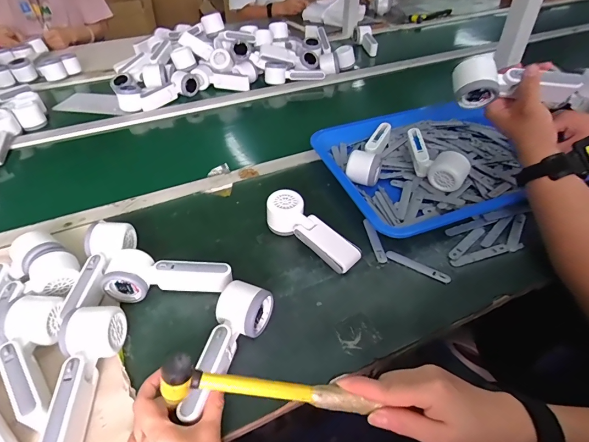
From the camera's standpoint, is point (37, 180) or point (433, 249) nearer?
point (433, 249)

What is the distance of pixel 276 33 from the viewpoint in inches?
44.40

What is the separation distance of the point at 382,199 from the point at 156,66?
0.71 m

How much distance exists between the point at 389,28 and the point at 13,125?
1.38 metres

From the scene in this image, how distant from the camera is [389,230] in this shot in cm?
54.2

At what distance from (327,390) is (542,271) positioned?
0.40m

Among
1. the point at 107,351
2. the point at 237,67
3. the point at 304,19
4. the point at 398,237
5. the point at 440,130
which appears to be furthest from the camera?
the point at 304,19

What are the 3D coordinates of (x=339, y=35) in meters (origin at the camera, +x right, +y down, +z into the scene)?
(0.179, -0.731, 1.413)

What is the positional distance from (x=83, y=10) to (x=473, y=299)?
5.968ft

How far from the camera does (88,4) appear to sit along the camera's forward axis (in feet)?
4.93

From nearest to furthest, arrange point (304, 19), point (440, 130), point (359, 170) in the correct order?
point (359, 170), point (440, 130), point (304, 19)

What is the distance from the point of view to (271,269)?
540 mm

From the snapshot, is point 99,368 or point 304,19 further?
point 304,19

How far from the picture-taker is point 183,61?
994mm

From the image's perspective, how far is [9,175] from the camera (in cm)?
77.3

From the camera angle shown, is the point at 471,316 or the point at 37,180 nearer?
the point at 471,316

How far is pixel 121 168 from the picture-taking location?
0.97 m

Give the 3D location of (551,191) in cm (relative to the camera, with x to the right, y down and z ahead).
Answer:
(37.1, -4.2, 51.6)

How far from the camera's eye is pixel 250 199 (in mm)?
652

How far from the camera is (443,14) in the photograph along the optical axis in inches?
65.63

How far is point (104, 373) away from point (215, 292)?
0.16 metres

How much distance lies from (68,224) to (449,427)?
2.038 feet

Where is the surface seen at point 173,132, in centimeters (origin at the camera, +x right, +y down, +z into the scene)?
(-36.0, -26.2, 106.5)
